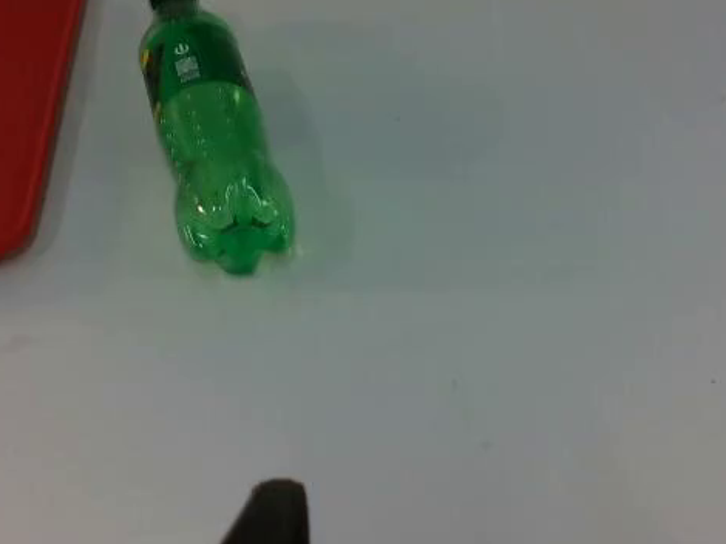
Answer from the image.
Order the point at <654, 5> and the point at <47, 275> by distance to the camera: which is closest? It looks like the point at <47, 275> is nearer.
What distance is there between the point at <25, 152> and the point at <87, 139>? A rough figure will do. Around 4 centimetres, point to point.
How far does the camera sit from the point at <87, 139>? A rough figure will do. It's roughly 57 centimetres from the lens.
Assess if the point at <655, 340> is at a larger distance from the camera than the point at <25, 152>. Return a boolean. False
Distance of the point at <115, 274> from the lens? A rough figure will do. That's 50 centimetres.
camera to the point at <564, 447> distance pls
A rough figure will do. About 44 centimetres from the camera.
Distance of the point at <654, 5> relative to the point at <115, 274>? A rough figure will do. Approximately 41 centimetres.
